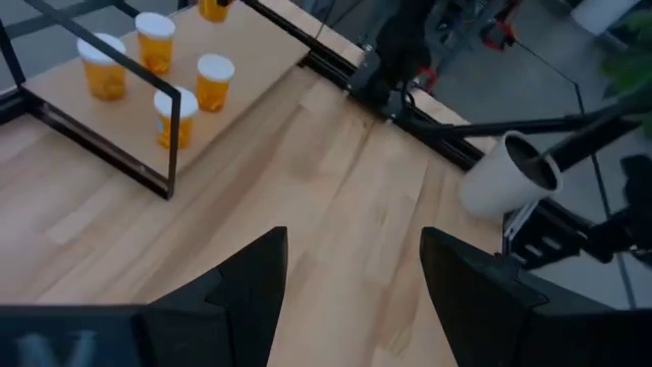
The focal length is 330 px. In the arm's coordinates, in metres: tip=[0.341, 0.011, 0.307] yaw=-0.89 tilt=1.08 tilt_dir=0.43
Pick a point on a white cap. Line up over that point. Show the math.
White cap: pixel (216, 67)
Where the gripper would land: below the image
Error right in the image ≈ -0.083 m
Error up in the image ≈ 0.328 m
Image right, in the arm's axes = (cos(yaw), sin(yaw)) = (cos(-0.89), sin(-0.89)) = (0.629, -0.777)
Image up, in the arm's axes = (-sin(yaw), cos(yaw)) = (0.777, 0.629)
Move = error right * image right + error up * image up = -0.083 * (0.629, -0.777) + 0.328 * (0.777, 0.629) = (0.203, 0.271) m
Goal = tip + move = (0.341, 0.011) + (0.203, 0.271) = (0.544, 0.282) m
Length of the move = sqrt(0.203^2 + 0.271^2) = 0.339 m
Lined up to begin with (within 0.02 m)? 0.339 >= 0.02, so no
